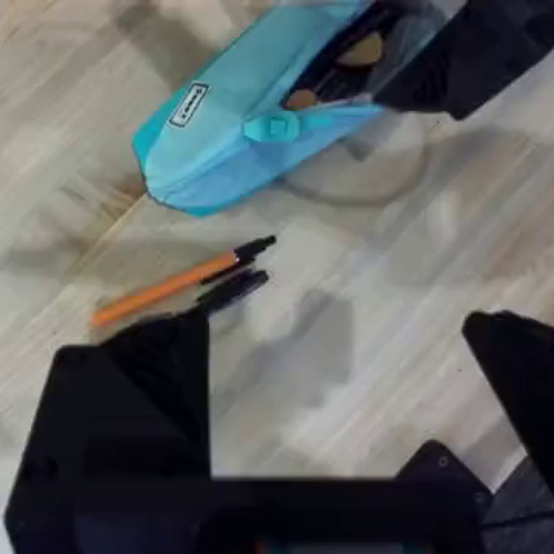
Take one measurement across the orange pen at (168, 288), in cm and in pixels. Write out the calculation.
Physical span ≈ 14.5 cm
Endpoints: (93, 321), (274, 242)
Span in pixels = √((274 − 93)² + (321 − 242)²) = 197 px
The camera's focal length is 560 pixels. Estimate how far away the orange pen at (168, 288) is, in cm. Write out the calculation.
Depth = focal length × physical span / span in pixels = 560 × 14.5 / 197 = 41.2 cm
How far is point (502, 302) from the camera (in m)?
0.447
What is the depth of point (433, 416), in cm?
43.6
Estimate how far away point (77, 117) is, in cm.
40.4
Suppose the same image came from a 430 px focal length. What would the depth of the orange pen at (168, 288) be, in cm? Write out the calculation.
Depth = focal length × physical span / span in pixels = 430 × 14.5 / 197 = 31.6 cm
